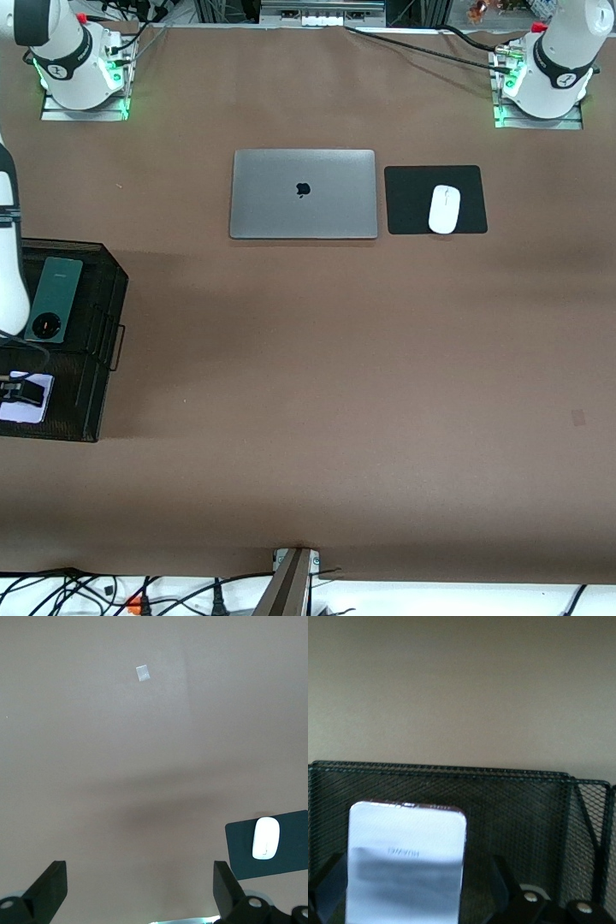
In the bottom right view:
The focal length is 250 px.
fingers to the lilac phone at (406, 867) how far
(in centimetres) 1.1 centimetres
